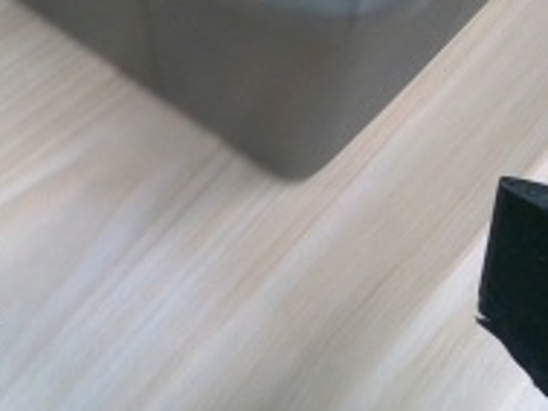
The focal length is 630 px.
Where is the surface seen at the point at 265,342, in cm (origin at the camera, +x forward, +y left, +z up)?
(16.8, 0.3, -3.6)

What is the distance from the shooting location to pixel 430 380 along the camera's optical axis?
168 mm

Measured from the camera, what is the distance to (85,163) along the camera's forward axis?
19.1 cm

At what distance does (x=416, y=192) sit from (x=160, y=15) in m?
0.092

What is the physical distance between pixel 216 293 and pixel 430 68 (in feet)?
0.363

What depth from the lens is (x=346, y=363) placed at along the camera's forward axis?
168 millimetres

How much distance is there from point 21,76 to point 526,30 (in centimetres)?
18.0

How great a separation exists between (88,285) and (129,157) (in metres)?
0.044

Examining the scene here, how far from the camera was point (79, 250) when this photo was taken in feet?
0.578

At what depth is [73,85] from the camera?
0.678 feet

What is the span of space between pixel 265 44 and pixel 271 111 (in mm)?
26

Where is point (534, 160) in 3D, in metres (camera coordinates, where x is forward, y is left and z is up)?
(0.205, -0.079, 0.014)

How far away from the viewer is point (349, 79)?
156mm

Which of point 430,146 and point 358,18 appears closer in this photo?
point 358,18

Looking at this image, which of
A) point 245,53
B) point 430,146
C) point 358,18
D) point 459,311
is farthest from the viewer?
point 430,146

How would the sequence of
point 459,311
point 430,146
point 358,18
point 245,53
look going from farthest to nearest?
point 430,146, point 459,311, point 245,53, point 358,18

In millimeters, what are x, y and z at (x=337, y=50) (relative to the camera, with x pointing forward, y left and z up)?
(142, -14, 35)

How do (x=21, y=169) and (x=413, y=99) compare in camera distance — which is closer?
(x=21, y=169)

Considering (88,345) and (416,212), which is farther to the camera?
(416,212)

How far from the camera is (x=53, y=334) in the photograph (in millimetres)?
164

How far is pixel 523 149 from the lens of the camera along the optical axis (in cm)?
20.7

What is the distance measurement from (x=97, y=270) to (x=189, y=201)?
34 millimetres

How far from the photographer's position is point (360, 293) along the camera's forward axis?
0.585ft
